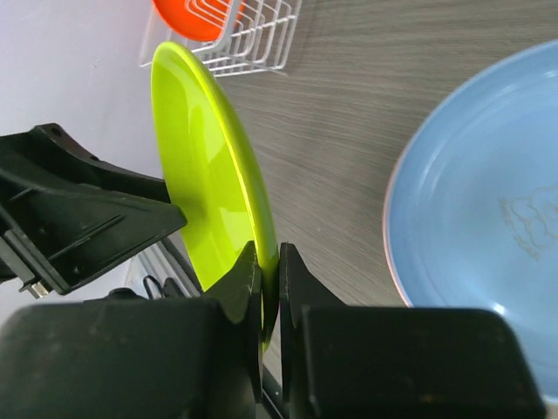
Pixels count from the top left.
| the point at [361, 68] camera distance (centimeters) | 35.0 |
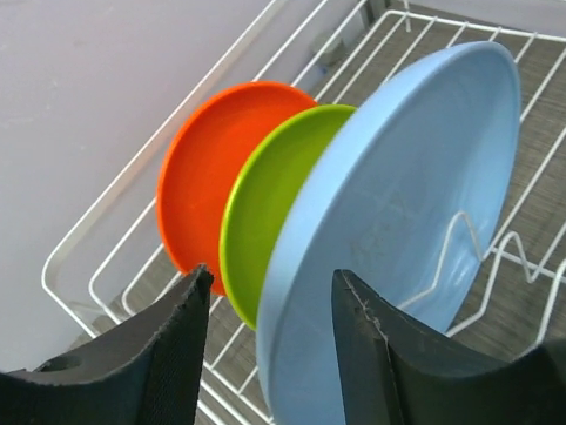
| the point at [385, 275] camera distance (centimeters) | 20.7 |
